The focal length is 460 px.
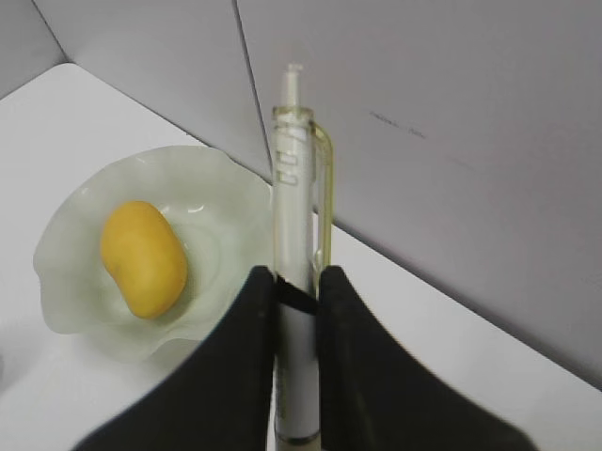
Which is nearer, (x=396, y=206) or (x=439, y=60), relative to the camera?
(x=439, y=60)

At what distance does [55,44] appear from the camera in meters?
0.671

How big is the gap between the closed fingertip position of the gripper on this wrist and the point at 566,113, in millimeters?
185

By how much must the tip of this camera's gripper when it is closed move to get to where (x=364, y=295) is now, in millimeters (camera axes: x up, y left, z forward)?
(-54, -57, 297)

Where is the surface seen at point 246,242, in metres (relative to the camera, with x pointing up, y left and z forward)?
(-0.034, 0.055, 0.448)

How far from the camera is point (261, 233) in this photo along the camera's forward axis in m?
0.430

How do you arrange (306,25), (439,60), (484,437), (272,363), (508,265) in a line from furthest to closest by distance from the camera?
(508,265) > (306,25) > (439,60) > (272,363) > (484,437)

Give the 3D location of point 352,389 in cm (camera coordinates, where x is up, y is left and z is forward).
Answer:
(-2.7, -0.7, 7.0)

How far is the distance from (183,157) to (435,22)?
313 mm

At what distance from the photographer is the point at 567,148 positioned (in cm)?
24.3

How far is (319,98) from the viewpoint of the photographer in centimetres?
35.2

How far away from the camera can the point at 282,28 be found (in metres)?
0.328

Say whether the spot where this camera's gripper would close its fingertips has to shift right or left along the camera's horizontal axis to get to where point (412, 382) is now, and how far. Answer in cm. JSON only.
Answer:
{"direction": "right", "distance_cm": 1.8}

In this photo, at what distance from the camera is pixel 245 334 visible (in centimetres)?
8.5

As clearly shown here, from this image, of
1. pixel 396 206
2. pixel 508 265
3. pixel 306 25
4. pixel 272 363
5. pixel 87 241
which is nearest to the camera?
pixel 272 363

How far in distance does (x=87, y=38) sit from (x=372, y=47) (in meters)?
0.453

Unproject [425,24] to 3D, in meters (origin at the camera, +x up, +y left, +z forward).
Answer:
(0.098, -0.065, 0.248)

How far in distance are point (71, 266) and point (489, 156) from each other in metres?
0.370

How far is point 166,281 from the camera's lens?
404 millimetres

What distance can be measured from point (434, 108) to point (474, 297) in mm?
193

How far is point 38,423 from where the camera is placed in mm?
372

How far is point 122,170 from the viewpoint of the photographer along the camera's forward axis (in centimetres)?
48.2

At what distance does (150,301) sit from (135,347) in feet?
0.127

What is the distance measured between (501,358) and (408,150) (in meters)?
0.189

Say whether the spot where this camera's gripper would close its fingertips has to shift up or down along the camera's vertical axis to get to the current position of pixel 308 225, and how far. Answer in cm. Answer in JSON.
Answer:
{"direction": "up", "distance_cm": 2.1}

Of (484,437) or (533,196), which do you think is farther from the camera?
(533,196)

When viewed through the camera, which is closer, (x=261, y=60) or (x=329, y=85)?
(x=329, y=85)
